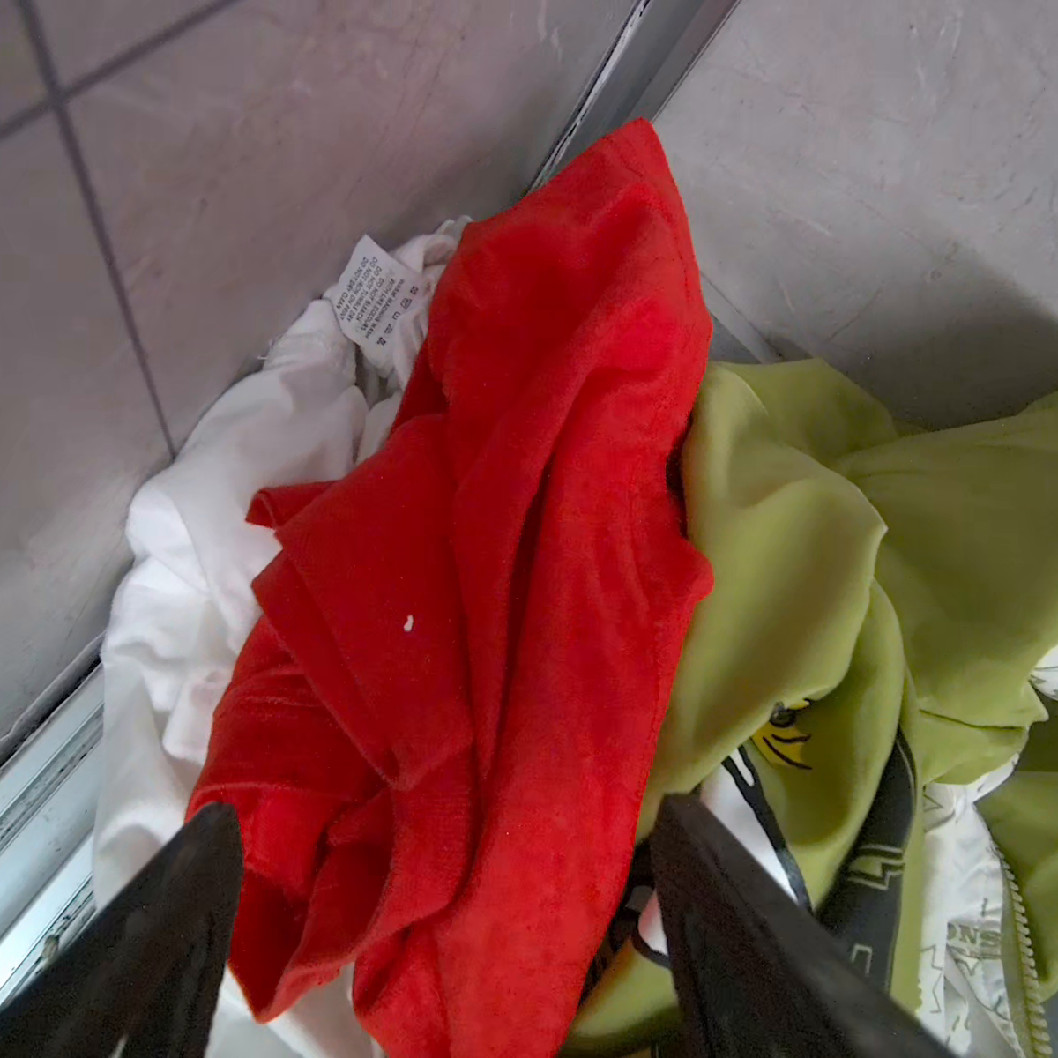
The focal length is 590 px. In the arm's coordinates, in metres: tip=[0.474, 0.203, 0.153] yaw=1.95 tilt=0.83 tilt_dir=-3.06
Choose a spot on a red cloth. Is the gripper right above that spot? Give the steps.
Red cloth: at (484, 585)
Where the gripper would land: (402, 817)
Gap right in the picture ≈ 0.014 m
Gap up in the picture ≈ 0.043 m
Picture right, in the arm's axes = (cos(yaw), sin(yaw)) = (cos(1.95), sin(1.95)) = (-0.370, 0.929)
Picture up, in the arm's axes = (-sin(yaw), cos(yaw)) = (-0.929, -0.370)
Move = gap right * picture right + gap up * picture up = 0.014 * (-0.370, 0.929) + 0.043 * (-0.929, -0.370) = (-0.045, -0.003) m
Goal = tip + move = (0.474, 0.203) + (-0.045, -0.003) = (0.429, 0.200) m
Length of the move = sqrt((-0.045)^2 + (-0.003)^2) = 0.045 m
Lined up (within 0.02 m)? 0.045 >= 0.02, so no
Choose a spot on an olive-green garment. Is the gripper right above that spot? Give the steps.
Olive-green garment: at (907, 556)
Where the gripper would land: (402, 817)
Gap right in the picture ≈ 0.167 m
Gap up in the picture ≈ 0.063 m
Picture right, in the arm's axes = (cos(yaw), sin(yaw)) = (cos(1.95), sin(1.95)) = (-0.370, 0.929)
Picture up, in the arm's axes = (-sin(yaw), cos(yaw)) = (-0.929, -0.370)
Move = gap right * picture right + gap up * picture up = 0.167 * (-0.370, 0.929) + 0.063 * (-0.929, -0.370) = (-0.120, 0.132) m
Goal = tip + move = (0.474, 0.203) + (-0.120, 0.132) = (0.354, 0.335) m
Length of the move = sqrt((-0.120)^2 + 0.132^2) = 0.178 m
Lined up (within 0.02 m)? 0.178 >= 0.02, so no
